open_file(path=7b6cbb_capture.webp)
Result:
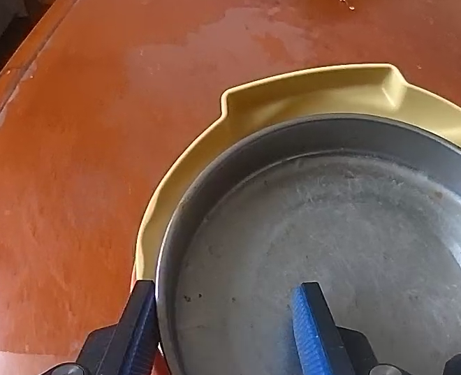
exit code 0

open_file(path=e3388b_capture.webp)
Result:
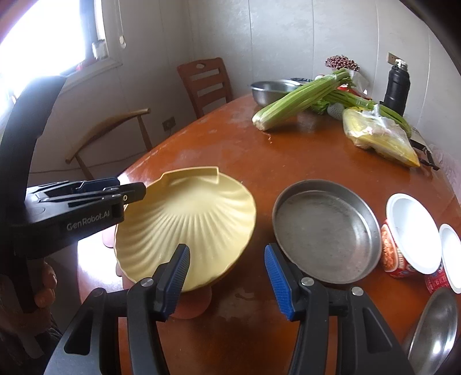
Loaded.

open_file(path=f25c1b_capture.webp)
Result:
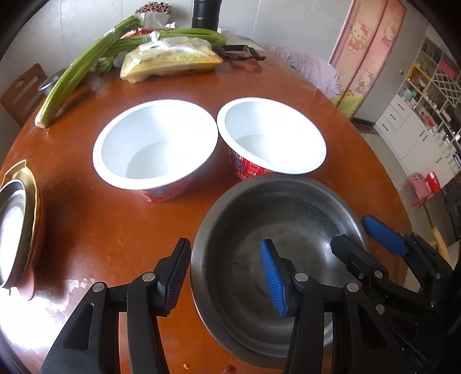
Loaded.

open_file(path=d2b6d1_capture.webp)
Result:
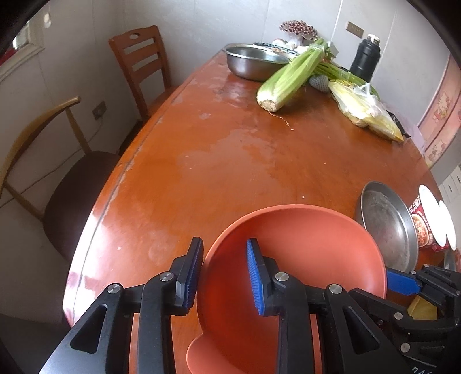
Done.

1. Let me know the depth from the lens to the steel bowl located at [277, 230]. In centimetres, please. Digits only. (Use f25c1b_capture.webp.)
15.6
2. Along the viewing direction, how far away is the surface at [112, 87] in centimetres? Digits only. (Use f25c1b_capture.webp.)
26.7
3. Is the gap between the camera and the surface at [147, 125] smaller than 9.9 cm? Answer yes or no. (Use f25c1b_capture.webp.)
no
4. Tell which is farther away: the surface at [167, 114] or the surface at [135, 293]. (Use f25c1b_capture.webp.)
surface at [167, 114]
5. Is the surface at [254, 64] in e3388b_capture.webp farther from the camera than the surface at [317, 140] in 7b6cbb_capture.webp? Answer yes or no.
yes
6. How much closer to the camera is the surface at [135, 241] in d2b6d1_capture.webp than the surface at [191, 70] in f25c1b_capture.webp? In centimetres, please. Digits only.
15.7
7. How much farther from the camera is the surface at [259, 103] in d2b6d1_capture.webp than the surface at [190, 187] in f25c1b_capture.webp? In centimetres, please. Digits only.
9.0
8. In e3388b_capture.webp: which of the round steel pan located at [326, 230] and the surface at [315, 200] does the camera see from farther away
surface at [315, 200]
